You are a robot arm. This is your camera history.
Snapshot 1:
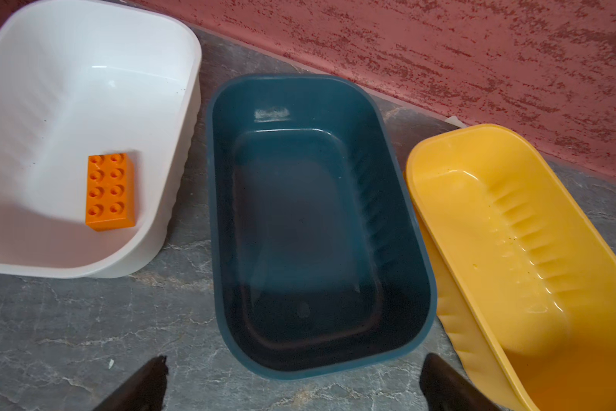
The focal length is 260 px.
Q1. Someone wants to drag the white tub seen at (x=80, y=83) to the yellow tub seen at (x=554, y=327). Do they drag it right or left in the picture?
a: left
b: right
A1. b

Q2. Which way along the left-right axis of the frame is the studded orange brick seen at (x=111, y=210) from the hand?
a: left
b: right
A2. a

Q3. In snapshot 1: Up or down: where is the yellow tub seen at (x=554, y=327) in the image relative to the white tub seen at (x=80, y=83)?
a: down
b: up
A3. a

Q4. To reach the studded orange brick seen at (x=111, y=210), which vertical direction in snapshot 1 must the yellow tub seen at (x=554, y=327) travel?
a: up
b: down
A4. a

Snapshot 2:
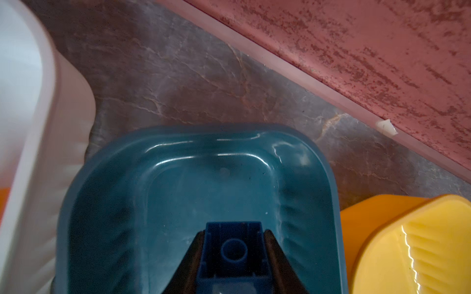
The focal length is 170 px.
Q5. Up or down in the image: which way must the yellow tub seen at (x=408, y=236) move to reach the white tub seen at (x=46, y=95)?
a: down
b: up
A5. b

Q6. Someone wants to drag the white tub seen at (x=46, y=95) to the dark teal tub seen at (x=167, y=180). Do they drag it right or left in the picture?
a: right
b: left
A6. a

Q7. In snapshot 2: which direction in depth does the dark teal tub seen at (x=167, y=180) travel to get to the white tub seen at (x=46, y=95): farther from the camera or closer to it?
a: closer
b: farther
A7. a

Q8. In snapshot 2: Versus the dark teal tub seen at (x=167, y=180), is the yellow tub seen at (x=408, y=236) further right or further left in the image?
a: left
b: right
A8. b

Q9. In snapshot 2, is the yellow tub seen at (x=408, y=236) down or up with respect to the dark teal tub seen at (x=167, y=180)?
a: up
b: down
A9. b

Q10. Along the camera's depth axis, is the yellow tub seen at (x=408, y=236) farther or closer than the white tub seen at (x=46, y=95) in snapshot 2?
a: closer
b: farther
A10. b

